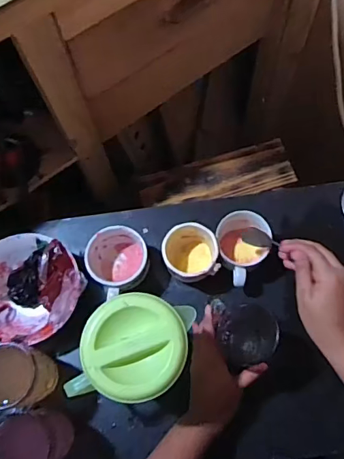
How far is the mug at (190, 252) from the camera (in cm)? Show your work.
Opposite edges: (190, 222), (190, 282)
Actual size ≈ 8.9 cm
Apparent size = 282 − 222 = 60 px
Focal length ≈ 450 px
Distance from the camera = focal length × actual size ÷ apparent size = 450 × 8.9 ÷ 60 = 66.8 cm
